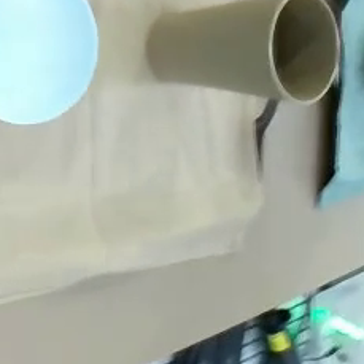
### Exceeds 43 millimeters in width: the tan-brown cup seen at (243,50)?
yes

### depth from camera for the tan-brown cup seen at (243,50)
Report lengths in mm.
411

